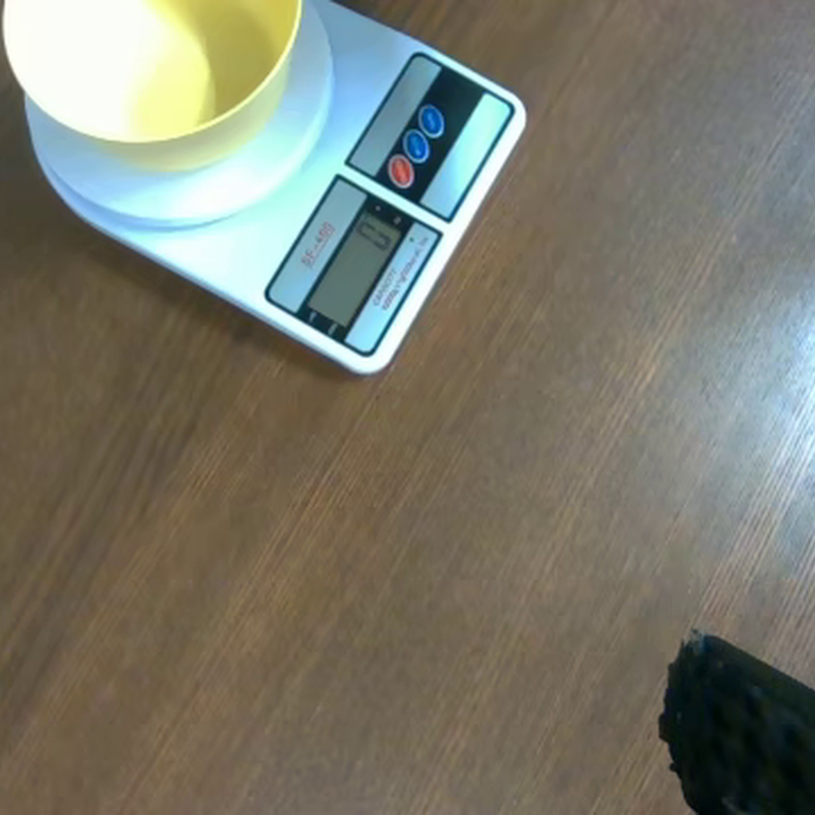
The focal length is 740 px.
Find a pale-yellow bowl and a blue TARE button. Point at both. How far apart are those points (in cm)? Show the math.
Pale-yellow bowl: at (152, 71), depth ≈ 32.9 cm
Blue TARE button: at (431, 116), depth ≈ 34.2 cm
Offset across the image ≈ 12.8 cm
Depth offset = 34.2 - 32.9 = 1.3 cm
Distance = sqrt(offset across the image^2 + depth offset^2) = sqrt(12.8^2 + 1.3^2) = 12.9 cm
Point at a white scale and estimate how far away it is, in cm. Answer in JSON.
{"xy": [315, 227], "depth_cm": 33.1}
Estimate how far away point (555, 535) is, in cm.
31.9
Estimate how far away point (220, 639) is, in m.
0.318
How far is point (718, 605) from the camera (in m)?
0.309
